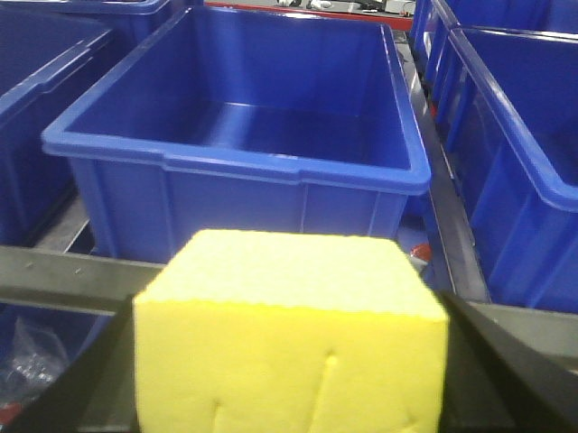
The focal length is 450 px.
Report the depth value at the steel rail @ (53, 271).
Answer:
~506 mm
